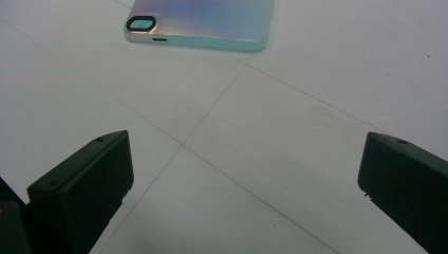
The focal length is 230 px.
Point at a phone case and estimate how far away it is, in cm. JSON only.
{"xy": [224, 23], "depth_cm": 22.3}
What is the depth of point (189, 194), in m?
0.171
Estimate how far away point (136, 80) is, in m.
0.217
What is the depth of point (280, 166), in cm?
17.1
